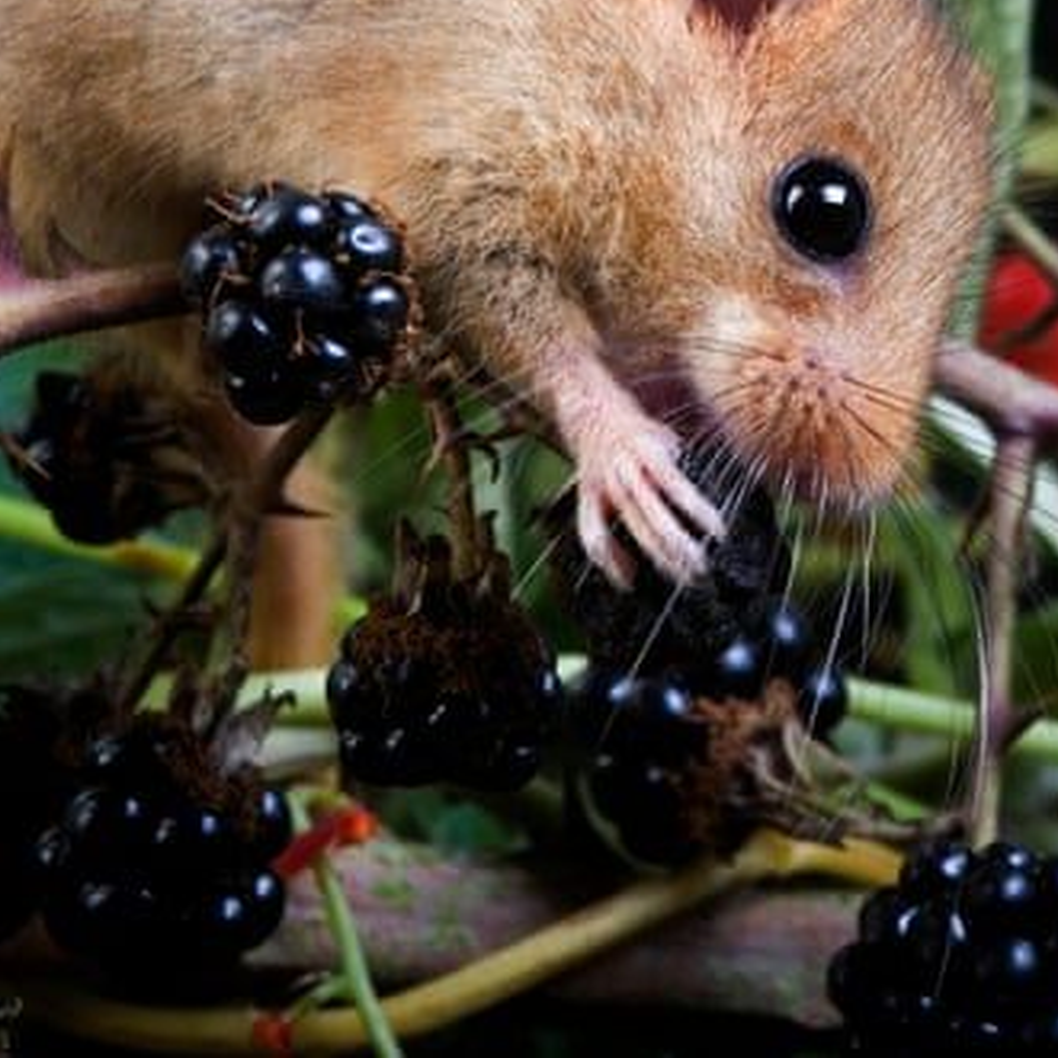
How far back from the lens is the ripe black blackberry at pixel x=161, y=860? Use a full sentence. In this image, the depth of the ripe black blackberry at pixel x=161, y=860 is roughly 10.7in.
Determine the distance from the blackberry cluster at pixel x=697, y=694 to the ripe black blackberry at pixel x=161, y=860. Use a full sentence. The distance separating the blackberry cluster at pixel x=697, y=694 and the ripe black blackberry at pixel x=161, y=860 is roughly 1.5in.
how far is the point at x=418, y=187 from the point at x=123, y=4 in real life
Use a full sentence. The direct distance between the point at x=123, y=4 and the point at x=418, y=187 works out to 1.1in.
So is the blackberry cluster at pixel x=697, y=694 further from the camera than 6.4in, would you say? yes
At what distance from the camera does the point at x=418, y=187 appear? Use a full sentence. The point at x=418, y=187 lies at roughly 11.7in from the camera.
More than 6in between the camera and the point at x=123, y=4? yes
